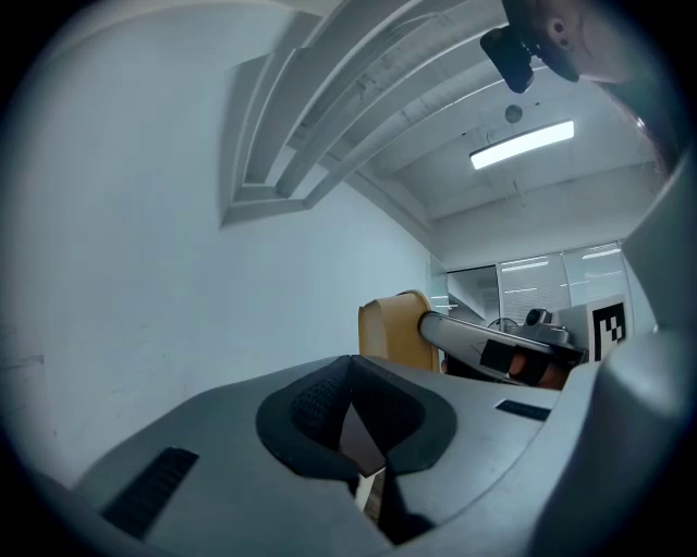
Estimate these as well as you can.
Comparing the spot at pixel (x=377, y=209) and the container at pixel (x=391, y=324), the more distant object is the spot at pixel (x=377, y=209).
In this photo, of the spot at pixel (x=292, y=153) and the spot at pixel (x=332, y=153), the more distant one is the spot at pixel (x=332, y=153).
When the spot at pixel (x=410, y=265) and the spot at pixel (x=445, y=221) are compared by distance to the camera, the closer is the spot at pixel (x=410, y=265).
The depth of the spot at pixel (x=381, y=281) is 1.84 m.
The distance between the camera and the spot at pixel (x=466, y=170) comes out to 2.12 m.
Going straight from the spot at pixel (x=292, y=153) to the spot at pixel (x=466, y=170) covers 2.71 m.
